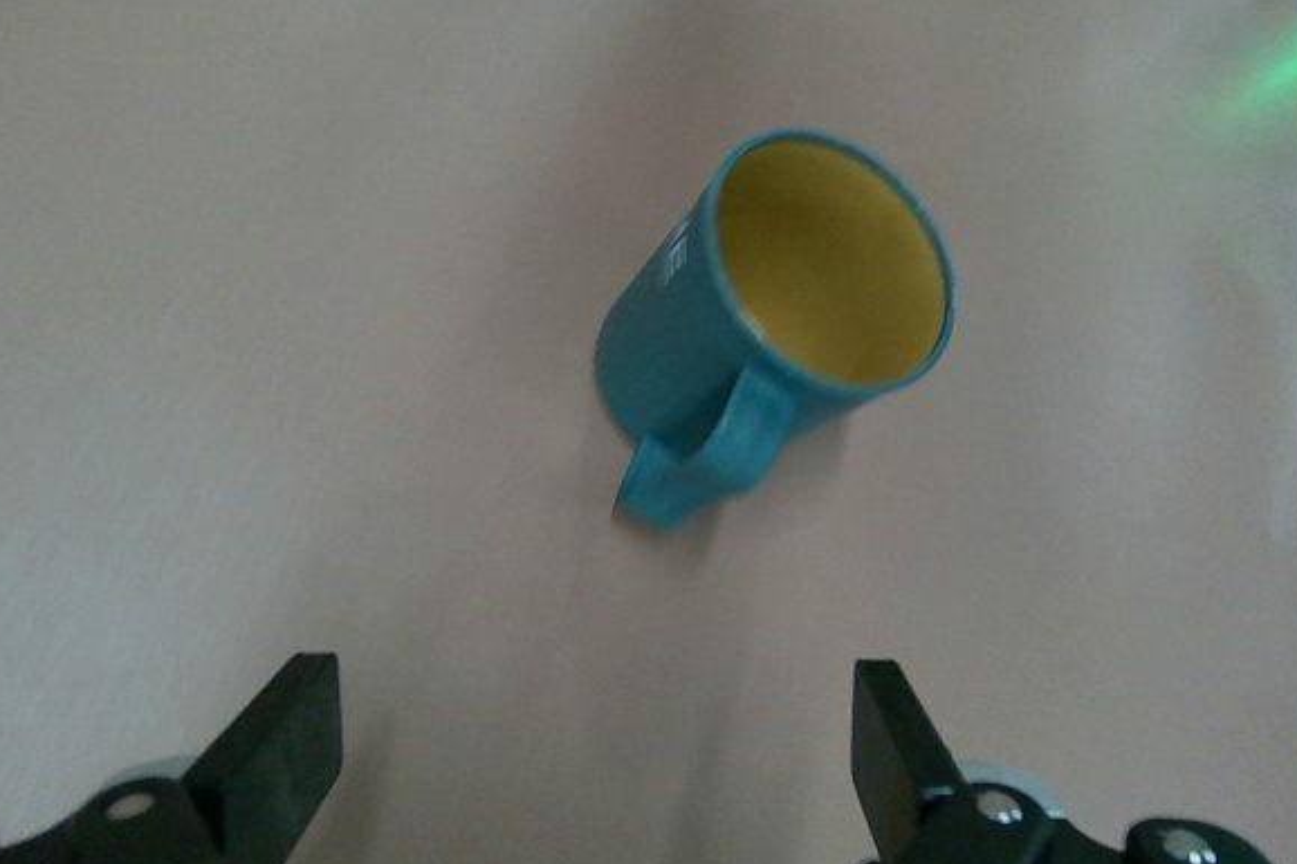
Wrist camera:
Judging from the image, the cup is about five inches long.
